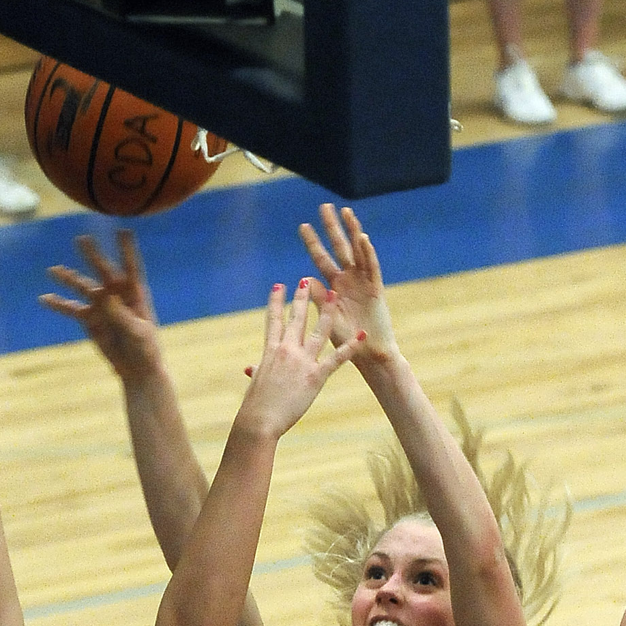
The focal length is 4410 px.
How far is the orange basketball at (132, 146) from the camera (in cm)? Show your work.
Opposite edges: (27, 88), (212, 175)
True size ≈ 35.0 cm
Apparent size = √((212 − 27)² + (175 − 88)²) = 204 px
Depth = focal length × true size / apparent size = 4410 × 35.0 / 204 = 756.6 cm
